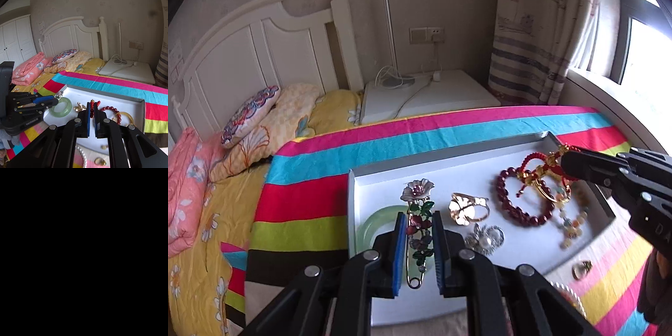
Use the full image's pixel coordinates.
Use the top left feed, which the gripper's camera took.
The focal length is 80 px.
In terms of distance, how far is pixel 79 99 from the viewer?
27.7cm

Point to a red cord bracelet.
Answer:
(93,105)

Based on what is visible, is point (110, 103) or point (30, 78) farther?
point (30, 78)

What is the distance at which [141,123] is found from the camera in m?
0.141

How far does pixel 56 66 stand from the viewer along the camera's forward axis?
0.927 metres

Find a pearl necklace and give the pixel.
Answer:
(82, 153)

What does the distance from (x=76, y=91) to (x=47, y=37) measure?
5.138 ft

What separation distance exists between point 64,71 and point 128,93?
0.385 meters

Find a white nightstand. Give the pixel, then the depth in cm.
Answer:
(128, 72), 62.3 cm

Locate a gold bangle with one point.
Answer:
(127, 115)

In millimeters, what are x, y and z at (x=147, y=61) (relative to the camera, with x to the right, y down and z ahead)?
(763, -276, 706)

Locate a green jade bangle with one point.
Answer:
[61, 108]

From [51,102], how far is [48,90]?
0.215 metres

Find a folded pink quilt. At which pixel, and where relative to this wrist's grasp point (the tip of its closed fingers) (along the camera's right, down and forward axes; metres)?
(30, 69), offset (-0.733, -0.230, 0.749)

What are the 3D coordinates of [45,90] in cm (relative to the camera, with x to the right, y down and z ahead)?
(-19.5, 3.3, 37.3)

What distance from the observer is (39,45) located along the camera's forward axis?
5.030ft

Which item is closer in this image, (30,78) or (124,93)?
(124,93)

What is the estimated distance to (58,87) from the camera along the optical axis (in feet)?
1.219

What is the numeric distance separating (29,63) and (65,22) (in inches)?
31.15

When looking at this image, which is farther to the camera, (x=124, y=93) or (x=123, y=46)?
(x=123, y=46)

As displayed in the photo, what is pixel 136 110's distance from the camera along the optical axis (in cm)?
19.0

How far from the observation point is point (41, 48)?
1.573 metres

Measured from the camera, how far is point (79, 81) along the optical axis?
37.9 centimetres
